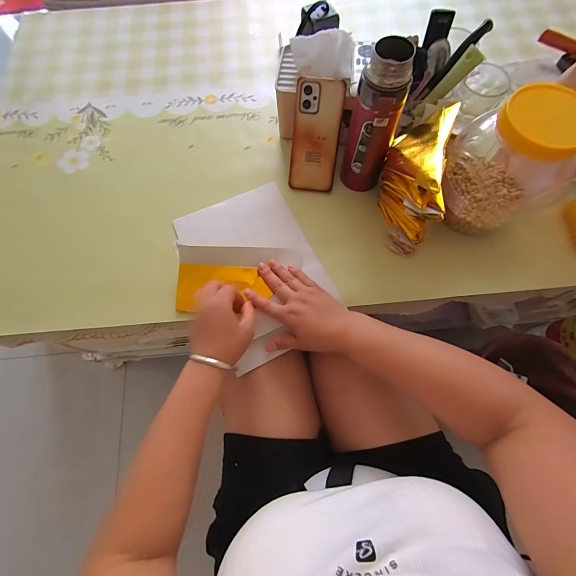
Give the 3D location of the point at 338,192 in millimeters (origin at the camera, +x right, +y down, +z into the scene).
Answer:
(88, -165, 549)

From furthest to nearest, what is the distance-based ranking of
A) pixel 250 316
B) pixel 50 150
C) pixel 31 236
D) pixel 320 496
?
pixel 50 150 > pixel 31 236 > pixel 250 316 > pixel 320 496

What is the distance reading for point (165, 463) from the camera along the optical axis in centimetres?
33.7

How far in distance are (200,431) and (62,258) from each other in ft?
1.33

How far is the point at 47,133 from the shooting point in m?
0.62

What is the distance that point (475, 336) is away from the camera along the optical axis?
2.443 ft

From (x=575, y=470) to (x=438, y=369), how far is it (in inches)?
5.07

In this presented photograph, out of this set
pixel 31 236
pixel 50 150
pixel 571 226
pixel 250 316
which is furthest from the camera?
pixel 50 150

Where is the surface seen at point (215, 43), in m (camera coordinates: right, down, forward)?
(-0.159, -0.537, 0.694)

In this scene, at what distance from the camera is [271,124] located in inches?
23.83

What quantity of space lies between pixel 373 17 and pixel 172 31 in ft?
1.51

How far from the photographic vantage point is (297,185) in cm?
54.5

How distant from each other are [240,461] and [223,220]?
1.228 ft

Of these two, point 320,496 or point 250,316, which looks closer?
point 320,496

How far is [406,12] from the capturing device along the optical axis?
72.1cm

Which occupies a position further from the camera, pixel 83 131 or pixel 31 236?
pixel 83 131

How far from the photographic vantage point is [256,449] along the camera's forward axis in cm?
46.4

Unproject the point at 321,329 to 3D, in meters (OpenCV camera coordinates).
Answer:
(0.045, 0.056, 0.424)

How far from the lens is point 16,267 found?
1.730 feet

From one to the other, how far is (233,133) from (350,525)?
24.63 inches

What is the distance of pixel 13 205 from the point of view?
1.845ft

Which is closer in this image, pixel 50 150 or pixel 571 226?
pixel 571 226

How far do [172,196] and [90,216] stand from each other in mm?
149
